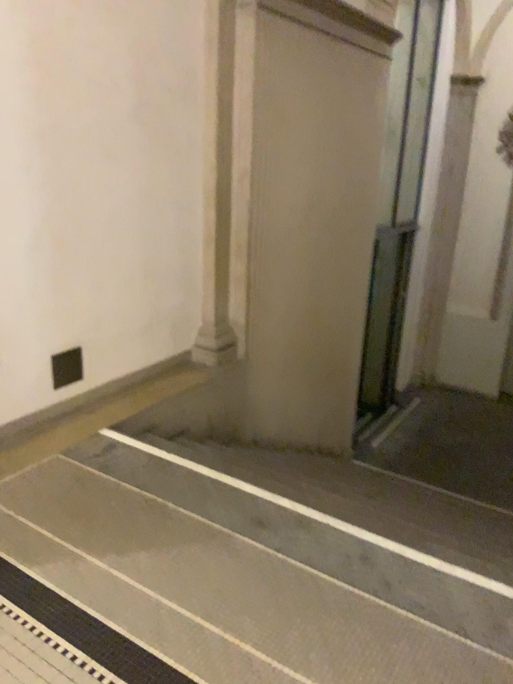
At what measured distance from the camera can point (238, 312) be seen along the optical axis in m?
4.25

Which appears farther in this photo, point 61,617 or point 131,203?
point 131,203

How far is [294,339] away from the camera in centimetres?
493

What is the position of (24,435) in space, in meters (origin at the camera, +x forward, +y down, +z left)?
(3.10, 0.52, 1.27)

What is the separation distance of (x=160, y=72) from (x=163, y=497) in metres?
2.45

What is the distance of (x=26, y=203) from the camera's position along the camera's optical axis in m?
2.82

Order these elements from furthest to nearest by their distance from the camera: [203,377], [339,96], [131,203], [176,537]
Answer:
[339,96], [203,377], [131,203], [176,537]

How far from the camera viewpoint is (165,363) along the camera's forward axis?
4055 mm

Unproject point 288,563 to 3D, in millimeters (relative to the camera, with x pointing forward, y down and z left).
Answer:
(2191, 857, -119)

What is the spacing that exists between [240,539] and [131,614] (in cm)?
54

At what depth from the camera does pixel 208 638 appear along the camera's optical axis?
1.84 meters

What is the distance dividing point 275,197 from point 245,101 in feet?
2.43

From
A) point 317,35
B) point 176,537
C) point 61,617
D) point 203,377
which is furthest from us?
point 317,35

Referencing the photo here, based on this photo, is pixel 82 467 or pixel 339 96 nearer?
pixel 82 467

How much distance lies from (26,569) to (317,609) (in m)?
1.07

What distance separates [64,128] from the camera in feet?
9.57

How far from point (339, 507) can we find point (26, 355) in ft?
5.93

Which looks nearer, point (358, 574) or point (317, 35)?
point (358, 574)

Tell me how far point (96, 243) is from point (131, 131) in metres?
0.68

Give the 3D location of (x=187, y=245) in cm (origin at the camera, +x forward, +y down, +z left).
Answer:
(397, -65, 49)

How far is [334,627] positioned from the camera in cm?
191

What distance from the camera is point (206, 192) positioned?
12.9 ft

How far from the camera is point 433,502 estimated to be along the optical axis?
13.2ft
